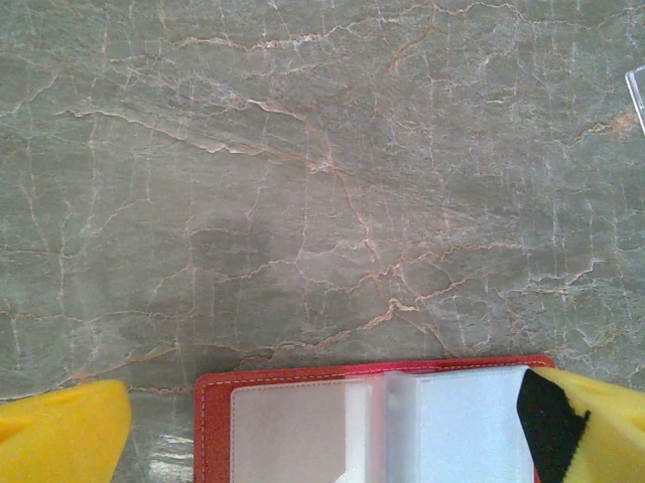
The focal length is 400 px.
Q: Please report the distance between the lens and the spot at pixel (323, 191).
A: 165 millimetres
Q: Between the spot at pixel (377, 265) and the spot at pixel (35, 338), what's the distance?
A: 133 millimetres
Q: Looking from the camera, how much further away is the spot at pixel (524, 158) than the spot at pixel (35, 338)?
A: 43 millimetres
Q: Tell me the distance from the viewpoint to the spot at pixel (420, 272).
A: 173 millimetres
